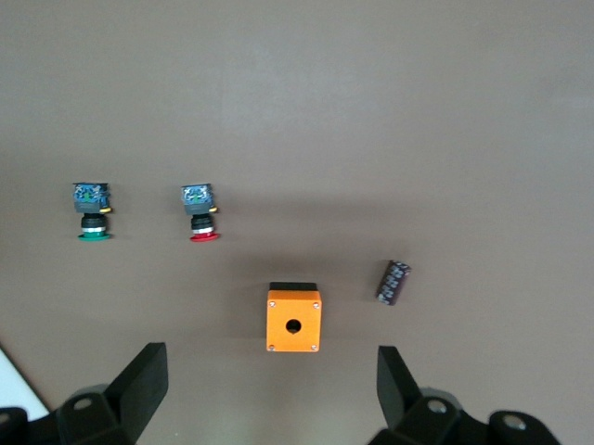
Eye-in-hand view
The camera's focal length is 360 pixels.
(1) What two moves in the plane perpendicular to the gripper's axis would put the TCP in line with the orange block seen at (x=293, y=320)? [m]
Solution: right 0.006 metres; down 0.115 metres
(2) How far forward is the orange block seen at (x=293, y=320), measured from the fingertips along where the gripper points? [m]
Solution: 0.330 metres
